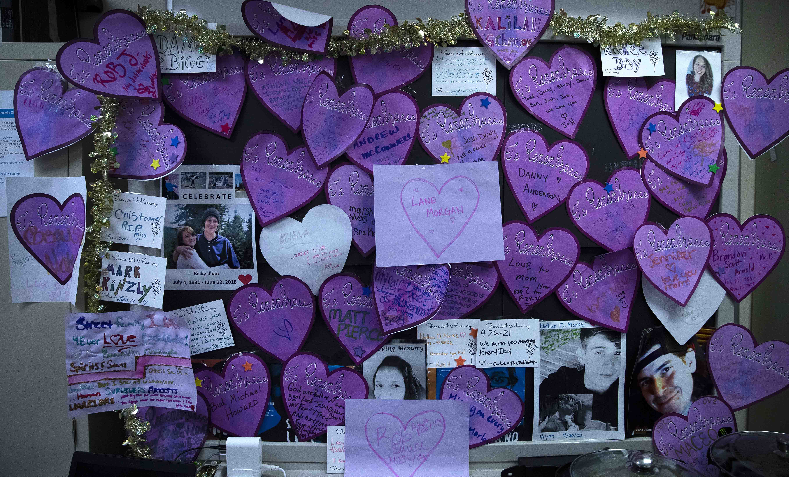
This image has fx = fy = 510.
The camera sees the handwritten note located at <508, 343> at a depth of 1208 millimetres.
The width of the handwritten note located at <508, 343> is 147 millimetres.
The white heart shaped paper located at <308, 245> has a width of 209 millimetres.
Seen from the camera, the purple construction paper located at <114, 58> lies at a depth of 1112 millimetres.
Measured across, the purple construction paper located at <114, 58> comes to 219 millimetres.
